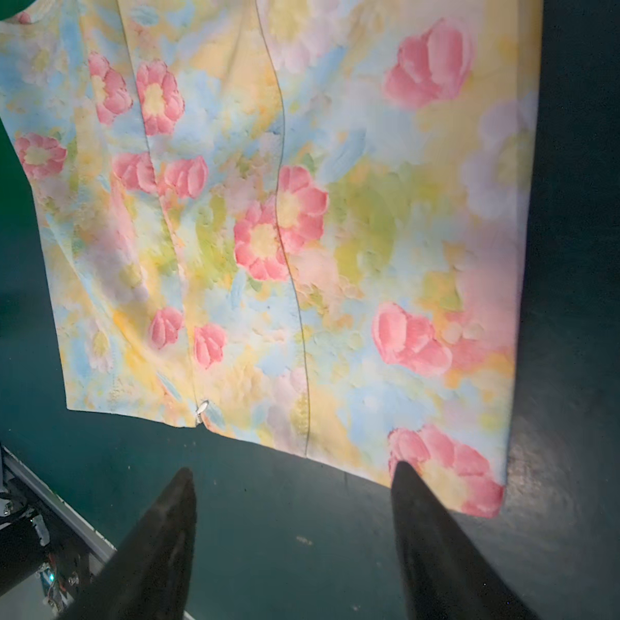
**Question:** In this image, how far are the gripper's fingertips from the pink flower seen at (430,72)? [cm]
**Answer:** 15.9 centimeters

**Question:** How far to the side of the end effector does the flowered cloth seen at (275,160) lie? [cm]
**Answer:** left 0.4 centimeters

**Question:** Up or down, in the image from the gripper's camera, to point the fingers at the flowered cloth seen at (275,160)?
**Answer:** up

